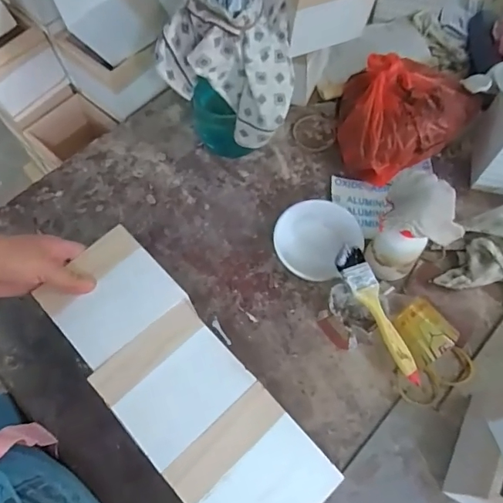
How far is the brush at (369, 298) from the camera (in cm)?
51.0
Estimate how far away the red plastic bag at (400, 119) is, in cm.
66.6
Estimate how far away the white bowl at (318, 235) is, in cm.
61.7
